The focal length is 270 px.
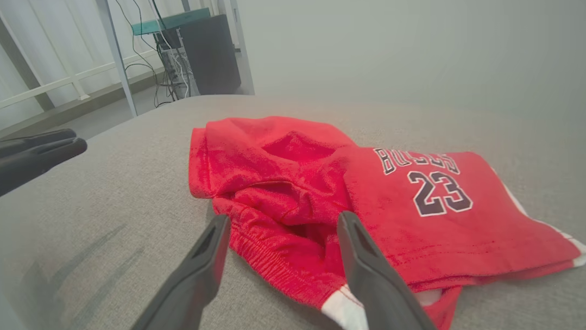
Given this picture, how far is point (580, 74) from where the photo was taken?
50.8 centimetres

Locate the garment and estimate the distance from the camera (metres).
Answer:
(340,197), 0.172 metres

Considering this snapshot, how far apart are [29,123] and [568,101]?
2.226m

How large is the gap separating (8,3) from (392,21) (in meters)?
1.876

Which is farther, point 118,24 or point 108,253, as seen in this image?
point 118,24

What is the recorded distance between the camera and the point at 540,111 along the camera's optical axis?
56.8 centimetres

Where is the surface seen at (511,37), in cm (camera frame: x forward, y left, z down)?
(53.1, -42.2, -24.5)

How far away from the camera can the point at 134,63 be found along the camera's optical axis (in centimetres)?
168.3

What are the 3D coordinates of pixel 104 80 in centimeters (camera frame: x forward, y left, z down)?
(170.1, 123.6, -55.7)

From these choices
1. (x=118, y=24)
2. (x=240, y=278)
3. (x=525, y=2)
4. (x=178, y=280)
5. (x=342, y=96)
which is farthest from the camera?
(x=118, y=24)

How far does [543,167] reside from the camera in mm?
257

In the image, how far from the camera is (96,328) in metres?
0.185

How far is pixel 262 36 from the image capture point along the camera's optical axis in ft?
2.504

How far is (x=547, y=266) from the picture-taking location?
158 millimetres

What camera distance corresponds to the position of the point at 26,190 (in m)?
0.350

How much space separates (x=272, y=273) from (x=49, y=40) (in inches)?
79.65

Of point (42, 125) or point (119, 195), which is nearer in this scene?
point (119, 195)

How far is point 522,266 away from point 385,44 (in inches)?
23.66
